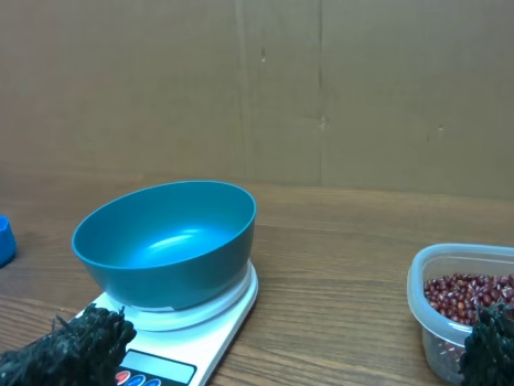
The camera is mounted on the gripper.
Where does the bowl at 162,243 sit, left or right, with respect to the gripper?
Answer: left
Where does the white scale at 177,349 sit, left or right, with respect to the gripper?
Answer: left
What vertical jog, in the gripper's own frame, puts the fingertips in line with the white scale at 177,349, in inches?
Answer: 6.6 down
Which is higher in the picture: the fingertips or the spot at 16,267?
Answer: the spot at 16,267
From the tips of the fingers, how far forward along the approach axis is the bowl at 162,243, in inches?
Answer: 10.8
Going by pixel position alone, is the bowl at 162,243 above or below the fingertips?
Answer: above
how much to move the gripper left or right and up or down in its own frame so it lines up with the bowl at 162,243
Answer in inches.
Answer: 6.2 left and 5.7 down
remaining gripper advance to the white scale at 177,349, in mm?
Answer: 146
